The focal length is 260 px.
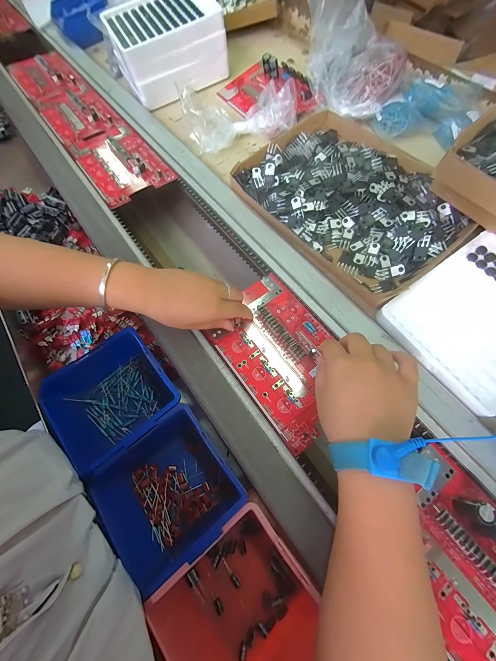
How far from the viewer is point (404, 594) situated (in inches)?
6.84

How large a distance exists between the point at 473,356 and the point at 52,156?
2.312 ft

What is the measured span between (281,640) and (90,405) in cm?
31.4

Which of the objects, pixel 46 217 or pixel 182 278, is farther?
pixel 46 217

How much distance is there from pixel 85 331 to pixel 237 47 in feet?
2.420

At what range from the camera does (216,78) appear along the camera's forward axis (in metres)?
0.546

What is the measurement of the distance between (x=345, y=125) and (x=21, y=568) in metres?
0.668

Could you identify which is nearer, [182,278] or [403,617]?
[403,617]

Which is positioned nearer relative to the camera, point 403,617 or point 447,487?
point 403,617

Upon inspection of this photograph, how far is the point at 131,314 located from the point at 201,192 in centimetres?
22.9

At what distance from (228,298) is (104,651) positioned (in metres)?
0.288

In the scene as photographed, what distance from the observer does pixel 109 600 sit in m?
0.194

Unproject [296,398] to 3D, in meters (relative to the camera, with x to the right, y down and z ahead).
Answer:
(0.055, 0.078, 0.293)

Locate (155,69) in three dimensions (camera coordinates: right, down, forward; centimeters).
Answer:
(-17.8, -50.3, 49.7)

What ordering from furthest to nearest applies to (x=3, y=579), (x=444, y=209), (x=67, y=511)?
1. (x=444, y=209)
2. (x=67, y=511)
3. (x=3, y=579)

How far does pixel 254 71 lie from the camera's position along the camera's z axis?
533 millimetres

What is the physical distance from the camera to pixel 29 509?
19.3 centimetres

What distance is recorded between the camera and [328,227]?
0.371 metres

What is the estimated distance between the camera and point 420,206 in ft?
1.134

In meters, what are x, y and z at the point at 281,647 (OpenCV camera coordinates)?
(0.030, 0.280, 0.227)

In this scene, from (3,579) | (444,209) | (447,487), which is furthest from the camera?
(444,209)

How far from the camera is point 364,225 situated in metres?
0.359

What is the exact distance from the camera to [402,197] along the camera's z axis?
0.345 metres
